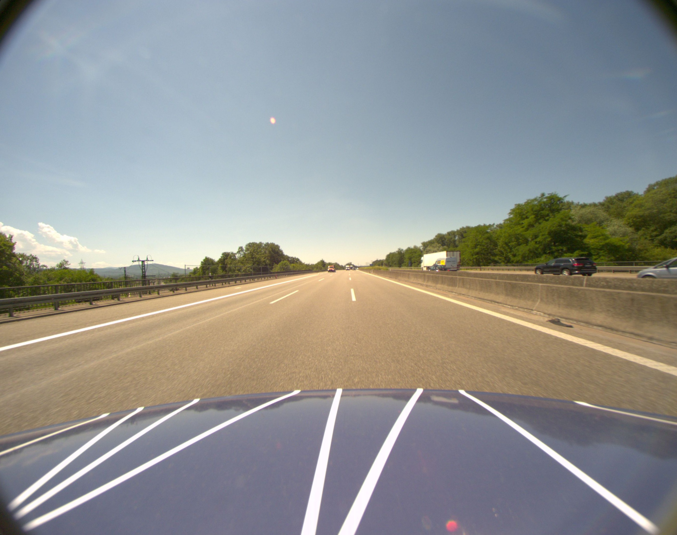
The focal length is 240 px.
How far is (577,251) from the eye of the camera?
3549cm

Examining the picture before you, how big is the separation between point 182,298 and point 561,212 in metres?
53.2

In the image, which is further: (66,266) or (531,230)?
(66,266)

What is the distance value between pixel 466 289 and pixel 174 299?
1607 centimetres

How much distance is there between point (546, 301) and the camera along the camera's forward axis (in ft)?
21.4

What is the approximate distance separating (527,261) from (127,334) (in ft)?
173

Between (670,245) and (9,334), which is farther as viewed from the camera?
(670,245)

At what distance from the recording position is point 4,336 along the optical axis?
21.9ft

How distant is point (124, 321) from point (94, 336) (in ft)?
6.54

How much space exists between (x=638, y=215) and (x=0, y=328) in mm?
91659

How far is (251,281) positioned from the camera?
2977cm

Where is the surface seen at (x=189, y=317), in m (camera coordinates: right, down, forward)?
(-5.53, 1.73, 8.73)

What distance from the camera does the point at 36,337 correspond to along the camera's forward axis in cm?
643

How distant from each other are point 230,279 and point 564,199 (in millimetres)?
55378

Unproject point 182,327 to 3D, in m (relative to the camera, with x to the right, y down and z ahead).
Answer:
(-4.65, 1.71, 7.02)

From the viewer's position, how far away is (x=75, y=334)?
261 inches

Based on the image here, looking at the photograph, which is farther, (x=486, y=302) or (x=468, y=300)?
(x=468, y=300)

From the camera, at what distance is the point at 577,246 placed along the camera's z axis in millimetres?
36907

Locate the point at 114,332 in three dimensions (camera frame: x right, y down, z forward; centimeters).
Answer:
(-644, 178, 679)

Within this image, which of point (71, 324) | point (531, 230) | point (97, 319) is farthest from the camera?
point (531, 230)

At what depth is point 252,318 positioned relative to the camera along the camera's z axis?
8.18m

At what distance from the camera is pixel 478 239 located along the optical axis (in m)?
58.8

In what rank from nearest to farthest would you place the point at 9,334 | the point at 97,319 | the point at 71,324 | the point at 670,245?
the point at 9,334 → the point at 71,324 → the point at 97,319 → the point at 670,245
